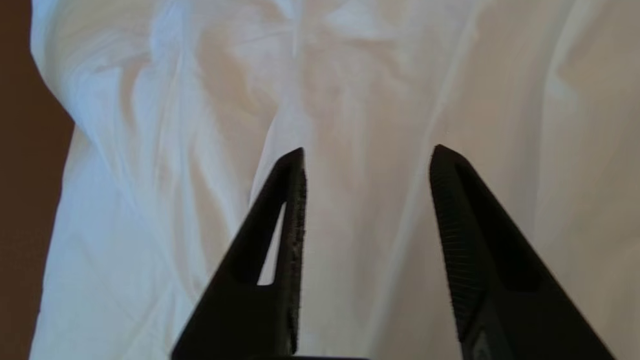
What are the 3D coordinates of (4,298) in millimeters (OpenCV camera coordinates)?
(-884, 332, 1192)

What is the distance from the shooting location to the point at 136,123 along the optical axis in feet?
1.355

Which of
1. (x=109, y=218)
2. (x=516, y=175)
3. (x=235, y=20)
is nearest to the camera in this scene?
(x=516, y=175)

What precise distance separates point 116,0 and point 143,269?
0.358 m

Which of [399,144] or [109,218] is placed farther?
[109,218]

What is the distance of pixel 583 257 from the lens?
6.47 inches

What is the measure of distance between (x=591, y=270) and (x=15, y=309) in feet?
4.771

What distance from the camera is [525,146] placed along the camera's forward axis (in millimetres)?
171

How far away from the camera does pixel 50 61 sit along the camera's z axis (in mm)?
600

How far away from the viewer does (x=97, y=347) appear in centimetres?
42.7

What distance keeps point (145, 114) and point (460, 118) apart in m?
0.326

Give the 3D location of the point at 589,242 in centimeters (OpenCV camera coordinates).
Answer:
(10.8, 2.5, 16.5)

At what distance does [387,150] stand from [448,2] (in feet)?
0.296

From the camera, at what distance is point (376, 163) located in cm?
23.0

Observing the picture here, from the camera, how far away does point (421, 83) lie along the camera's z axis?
22.3 cm

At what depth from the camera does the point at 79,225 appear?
1.772 feet

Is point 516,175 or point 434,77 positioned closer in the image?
point 516,175

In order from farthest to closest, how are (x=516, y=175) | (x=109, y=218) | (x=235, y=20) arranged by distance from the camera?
1. (x=109, y=218)
2. (x=235, y=20)
3. (x=516, y=175)

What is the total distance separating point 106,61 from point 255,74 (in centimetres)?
25.9

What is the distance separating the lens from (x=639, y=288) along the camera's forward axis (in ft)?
0.528

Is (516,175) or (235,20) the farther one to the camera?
(235,20)

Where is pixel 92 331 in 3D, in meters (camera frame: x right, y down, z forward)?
(-0.238, 0.158, 0.442)

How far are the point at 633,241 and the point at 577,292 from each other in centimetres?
3.2
